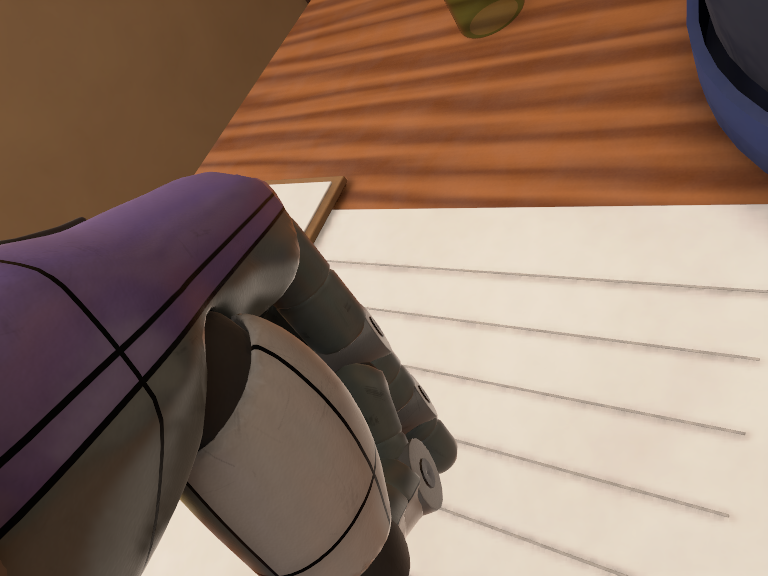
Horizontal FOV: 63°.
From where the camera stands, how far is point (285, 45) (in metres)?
0.970

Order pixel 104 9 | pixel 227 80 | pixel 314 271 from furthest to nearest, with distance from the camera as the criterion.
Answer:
pixel 227 80 > pixel 104 9 > pixel 314 271

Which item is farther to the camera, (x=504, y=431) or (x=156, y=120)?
(x=156, y=120)

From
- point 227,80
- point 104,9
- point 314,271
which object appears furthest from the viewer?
point 227,80

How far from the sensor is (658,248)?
427mm

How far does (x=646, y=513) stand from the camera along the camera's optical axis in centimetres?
34.0

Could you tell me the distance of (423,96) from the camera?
68.9cm

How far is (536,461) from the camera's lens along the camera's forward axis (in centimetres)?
38.5

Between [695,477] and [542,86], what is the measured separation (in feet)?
1.273

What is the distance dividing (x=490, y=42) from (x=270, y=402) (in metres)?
0.668

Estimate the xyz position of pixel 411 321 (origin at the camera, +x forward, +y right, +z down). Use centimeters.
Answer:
(50.7, 2.2, 2.7)

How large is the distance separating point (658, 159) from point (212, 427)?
465 millimetres

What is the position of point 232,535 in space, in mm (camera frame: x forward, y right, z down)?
(93, -22, 37)

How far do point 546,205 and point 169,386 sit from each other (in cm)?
46.7

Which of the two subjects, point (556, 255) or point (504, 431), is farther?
point (556, 255)

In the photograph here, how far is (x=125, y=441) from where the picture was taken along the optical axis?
6.5 centimetres

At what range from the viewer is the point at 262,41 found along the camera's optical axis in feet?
6.743

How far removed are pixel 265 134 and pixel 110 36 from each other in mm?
1117

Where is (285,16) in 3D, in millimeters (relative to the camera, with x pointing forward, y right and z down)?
(2120, -333, -917)

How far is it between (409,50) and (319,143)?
0.159 m

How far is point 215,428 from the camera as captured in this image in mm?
87

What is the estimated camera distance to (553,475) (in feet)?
1.239

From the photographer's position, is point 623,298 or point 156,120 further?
point 156,120
